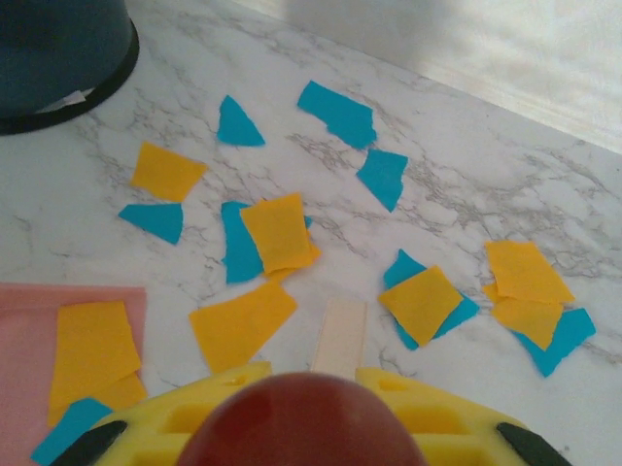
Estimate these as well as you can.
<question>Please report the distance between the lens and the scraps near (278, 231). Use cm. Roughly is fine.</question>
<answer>The scraps near (278, 231) sits about 31 cm away.</answer>
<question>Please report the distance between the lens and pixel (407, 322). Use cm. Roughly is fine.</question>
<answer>Pixel (407, 322) sits about 29 cm away.</answer>
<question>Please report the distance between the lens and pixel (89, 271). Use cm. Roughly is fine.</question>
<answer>Pixel (89, 271) sits about 28 cm away.</answer>
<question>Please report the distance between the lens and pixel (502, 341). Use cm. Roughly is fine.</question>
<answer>Pixel (502, 341) sits about 30 cm away.</answer>
